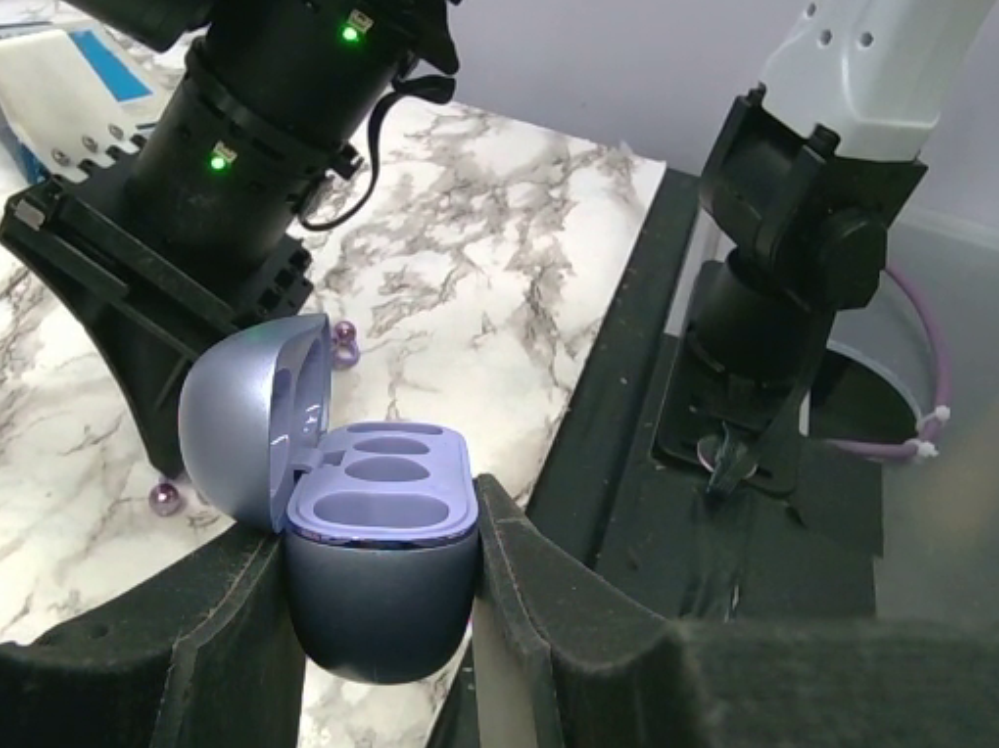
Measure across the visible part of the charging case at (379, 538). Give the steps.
Actual span ≈ 5.3 cm
Edge pixels: (242, 332), (454, 650)
Span in the image = √((454 − 242)² + (650 − 332)²) = 382 px
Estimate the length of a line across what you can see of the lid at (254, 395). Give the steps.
Actual span ≈ 2.8 cm
Edge pixels: (250, 523), (257, 325)
Span in the image = √((257 − 250)² + (523 − 325)²) = 198 px
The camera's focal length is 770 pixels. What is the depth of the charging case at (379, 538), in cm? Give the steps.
Depth = focal length × actual span / span in the image = 770 × 5.3 / 382 = 10.7 cm
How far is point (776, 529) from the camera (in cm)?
35.9
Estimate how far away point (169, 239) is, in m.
0.256
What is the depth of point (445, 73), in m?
0.245
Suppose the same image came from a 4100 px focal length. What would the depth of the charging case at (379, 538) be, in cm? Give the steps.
Depth = focal length × actual span / span in the image = 4100 × 5.3 / 382 = 56.9 cm
